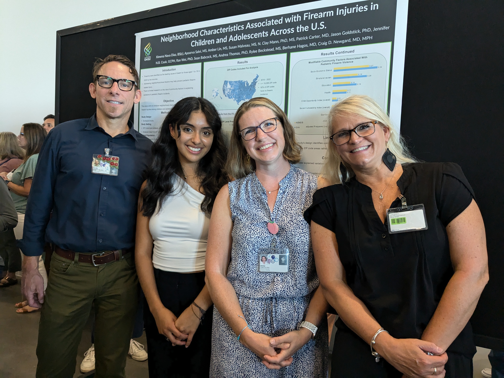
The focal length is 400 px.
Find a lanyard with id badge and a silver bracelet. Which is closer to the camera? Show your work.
Lanyard with id badge: pixel (273, 255), depth ≈ 115.9 cm
Silver bracelet: pixel (373, 342), depth ≈ 100.2 cm
Comparison: 100.2 < 115.9
Closer to the camera: silver bracelet
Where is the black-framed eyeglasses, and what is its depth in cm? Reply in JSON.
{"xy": [357, 129], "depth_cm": 107.3}
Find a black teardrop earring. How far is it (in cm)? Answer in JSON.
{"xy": [389, 159], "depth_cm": 109.3}
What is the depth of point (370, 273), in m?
1.040
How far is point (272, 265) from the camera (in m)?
1.156
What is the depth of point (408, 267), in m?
0.992
